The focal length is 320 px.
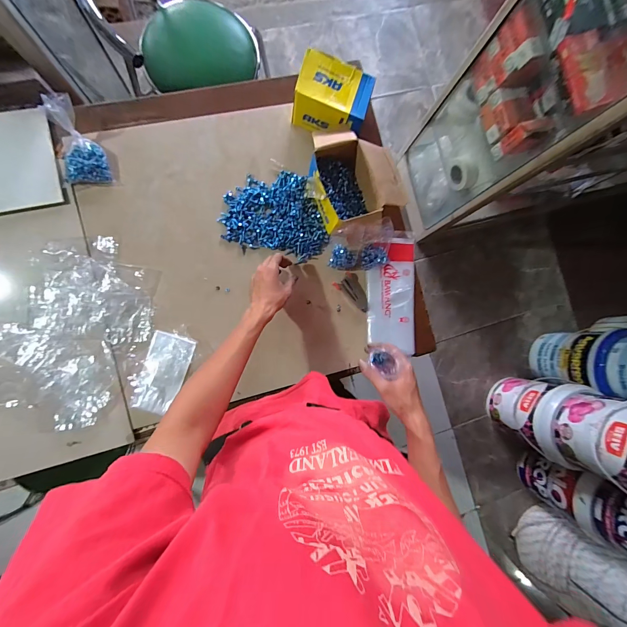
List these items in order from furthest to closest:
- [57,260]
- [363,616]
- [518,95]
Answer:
[518,95] → [57,260] → [363,616]

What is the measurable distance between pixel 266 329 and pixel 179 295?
19.0 cm

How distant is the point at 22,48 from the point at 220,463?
780 millimetres

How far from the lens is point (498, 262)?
1546 mm

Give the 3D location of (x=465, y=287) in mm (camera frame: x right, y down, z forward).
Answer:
(723, -125, 1524)

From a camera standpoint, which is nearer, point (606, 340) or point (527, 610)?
point (527, 610)

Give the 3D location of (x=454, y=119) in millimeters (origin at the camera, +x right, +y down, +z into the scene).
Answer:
(476, -655, 1085)

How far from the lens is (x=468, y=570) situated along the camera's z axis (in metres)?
0.251

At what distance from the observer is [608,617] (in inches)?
47.39

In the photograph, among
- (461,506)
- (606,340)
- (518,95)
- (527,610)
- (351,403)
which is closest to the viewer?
(527,610)

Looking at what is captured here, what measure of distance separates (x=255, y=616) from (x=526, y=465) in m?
1.831

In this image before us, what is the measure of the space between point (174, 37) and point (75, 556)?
1278 millimetres

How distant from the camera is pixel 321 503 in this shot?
291mm

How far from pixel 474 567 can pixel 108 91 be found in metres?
1.540

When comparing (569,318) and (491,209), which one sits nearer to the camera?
(491,209)

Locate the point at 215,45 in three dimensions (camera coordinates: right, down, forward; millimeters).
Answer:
(-300, -820, 986)

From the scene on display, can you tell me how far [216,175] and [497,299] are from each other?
1458 millimetres

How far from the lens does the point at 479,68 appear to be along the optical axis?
0.893 m

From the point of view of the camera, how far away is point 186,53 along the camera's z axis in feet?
3.213

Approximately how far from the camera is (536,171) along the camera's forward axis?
0.817 metres

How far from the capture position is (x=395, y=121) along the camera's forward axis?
5.068ft

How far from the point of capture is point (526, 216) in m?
1.482
